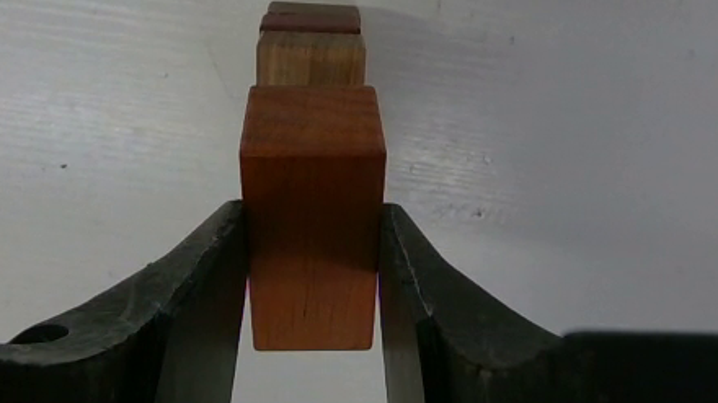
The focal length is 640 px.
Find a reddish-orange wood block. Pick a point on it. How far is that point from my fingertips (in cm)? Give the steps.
Where the fingertips would meet: pixel (312, 218), depth ~ 14.9 cm
Reddish-orange wood block: pixel (312, 177), depth ~ 13.3 cm
Ahead = object depth - fingertip depth = 13.3 - 14.9 = -1.6 cm
Right of the fingertips ~ 0.1 cm
Down from the fingertips ~ -1.1 cm
Straight-line distance = sqrt(ahead**2 + right**2 + down**2) = sqrt((-1.6)**2 + 0.1**2 + (-1.1)**2) = 1.9 cm
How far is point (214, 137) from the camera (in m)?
0.234
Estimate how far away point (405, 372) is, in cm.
8.6
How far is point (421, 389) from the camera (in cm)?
6.8
